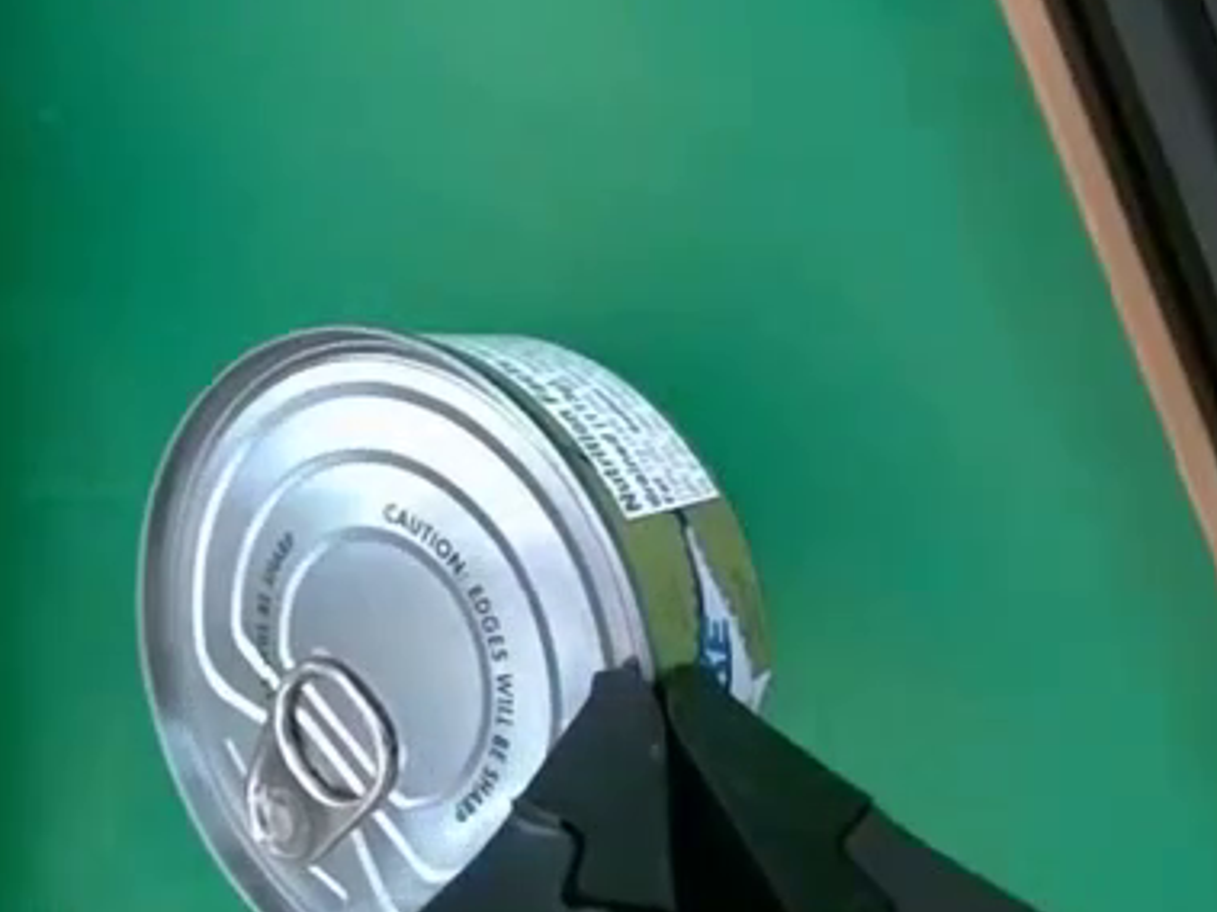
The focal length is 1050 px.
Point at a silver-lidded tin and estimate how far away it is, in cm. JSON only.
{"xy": [402, 631], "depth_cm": 12.5}
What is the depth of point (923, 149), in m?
0.183
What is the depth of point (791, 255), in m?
0.189
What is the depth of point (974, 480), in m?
0.192
